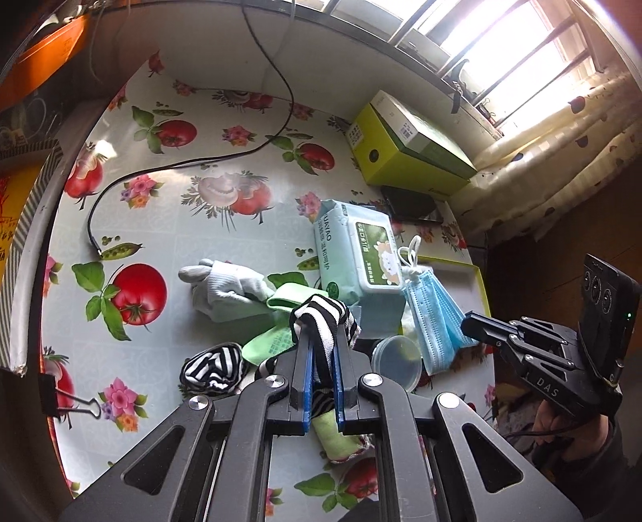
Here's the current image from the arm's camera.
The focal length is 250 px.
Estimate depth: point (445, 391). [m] 0.342m
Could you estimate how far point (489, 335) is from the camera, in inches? 6.3in
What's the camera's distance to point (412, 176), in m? 0.437m
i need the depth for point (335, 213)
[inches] 11.6in
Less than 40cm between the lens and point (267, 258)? Yes
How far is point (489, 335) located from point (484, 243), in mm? 876mm
